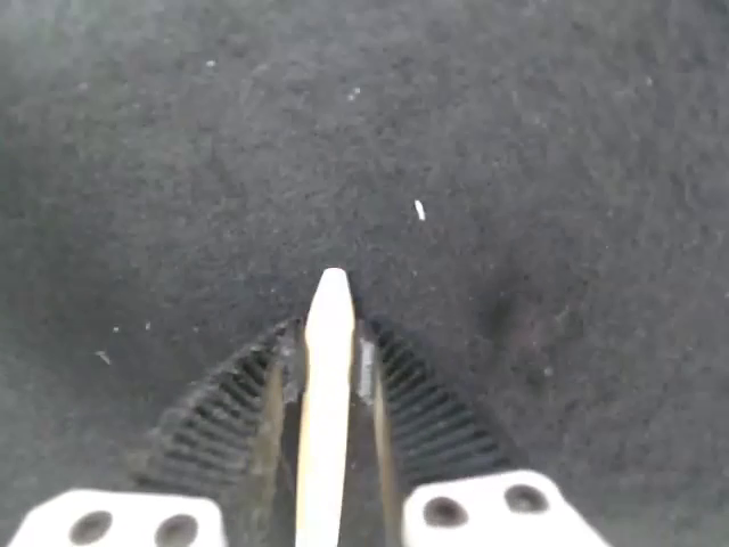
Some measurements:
From the lens, the point at (x=367, y=450) is about 0.139 m away.
From the viewpoint of this photo, the point at (x=508, y=352) is 0.132 m away.
The real-world distance between the white pen at (x=325, y=399) and the point at (x=168, y=62) is approximately 0.085 m.
